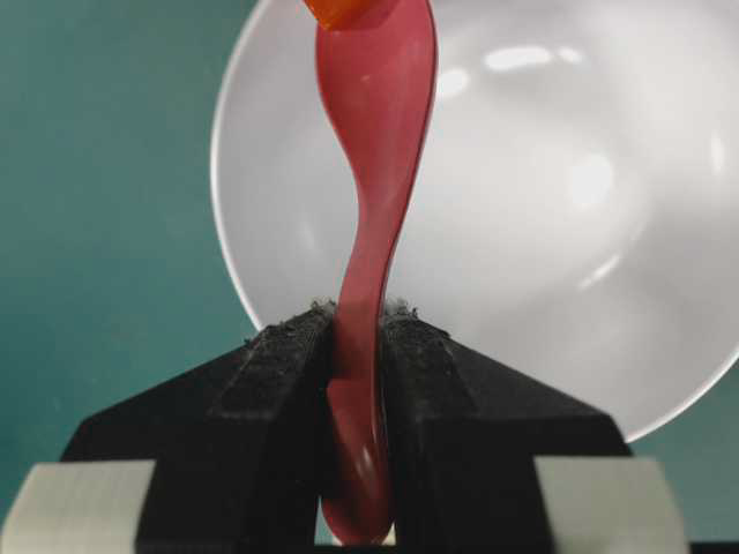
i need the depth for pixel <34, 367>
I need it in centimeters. Roughly 35.5 centimeters from the viewpoint.
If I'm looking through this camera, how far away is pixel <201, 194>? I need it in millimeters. Looks like 291 millimeters.
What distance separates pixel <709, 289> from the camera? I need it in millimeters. Estimated at 188 millimeters.
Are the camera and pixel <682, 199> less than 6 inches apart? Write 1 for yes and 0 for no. 0
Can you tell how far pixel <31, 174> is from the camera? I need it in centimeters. Maybe 31.5 centimeters.
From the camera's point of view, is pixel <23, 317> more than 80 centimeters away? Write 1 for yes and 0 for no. 0
